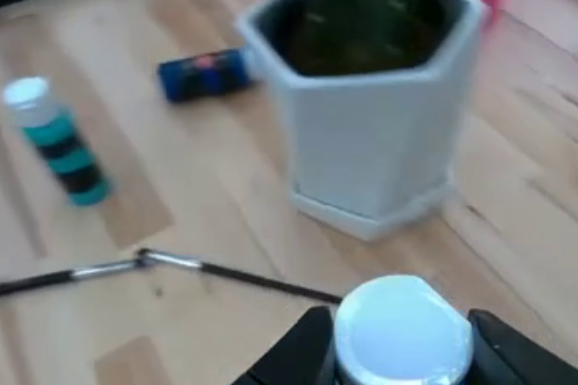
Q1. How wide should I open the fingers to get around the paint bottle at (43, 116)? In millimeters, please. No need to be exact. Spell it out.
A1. Thirty millimetres.

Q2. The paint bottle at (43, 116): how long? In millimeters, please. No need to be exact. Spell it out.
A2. One hundred two millimetres.

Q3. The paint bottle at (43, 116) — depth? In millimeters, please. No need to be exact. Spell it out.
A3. Three hundred fifty-three millimetres.

